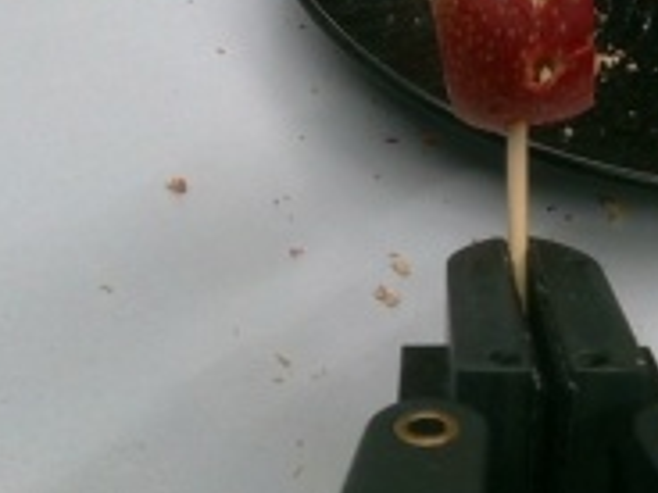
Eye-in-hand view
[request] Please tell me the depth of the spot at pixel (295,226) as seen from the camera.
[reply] 17 cm
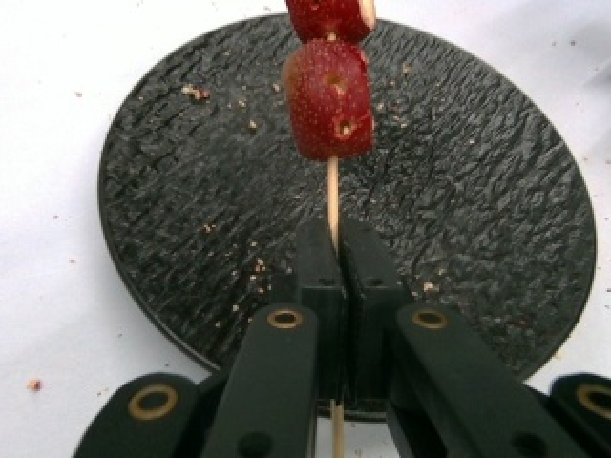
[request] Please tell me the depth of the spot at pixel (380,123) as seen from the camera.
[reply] 21 cm
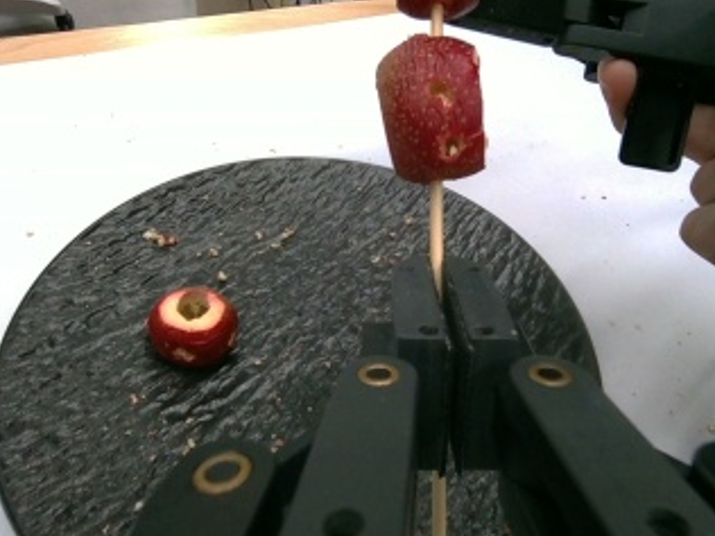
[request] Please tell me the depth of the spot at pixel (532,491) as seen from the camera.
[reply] 7 cm
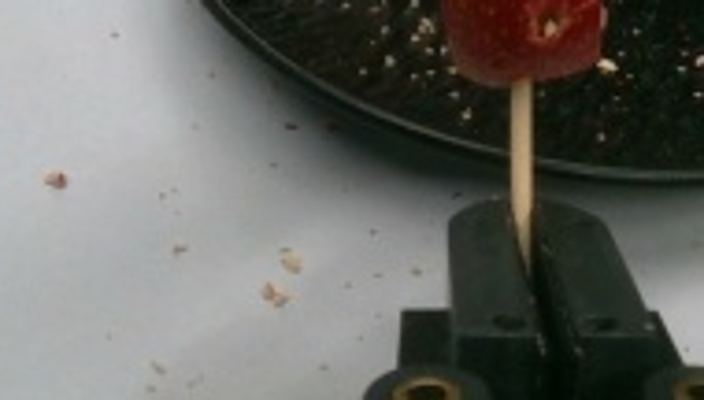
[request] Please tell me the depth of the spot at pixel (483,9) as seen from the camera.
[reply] 9 cm
